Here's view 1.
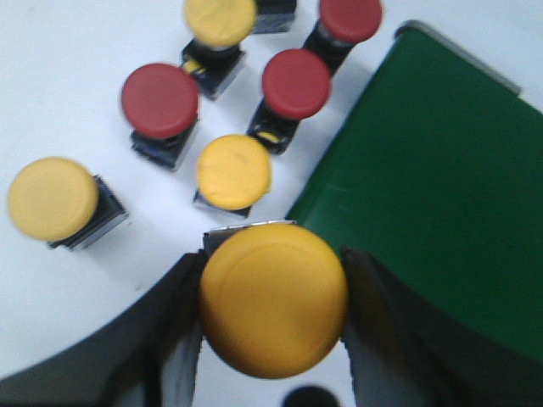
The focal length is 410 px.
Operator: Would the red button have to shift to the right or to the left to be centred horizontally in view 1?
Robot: right
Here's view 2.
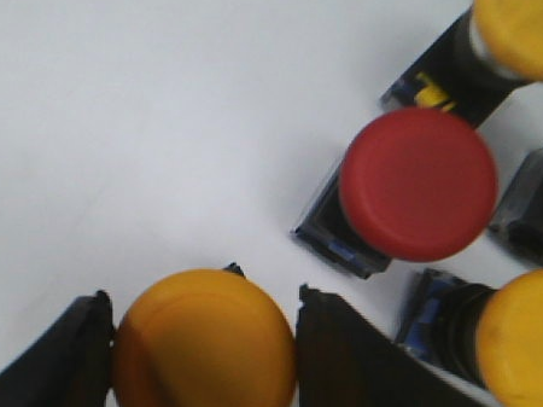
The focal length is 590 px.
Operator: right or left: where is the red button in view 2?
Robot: right
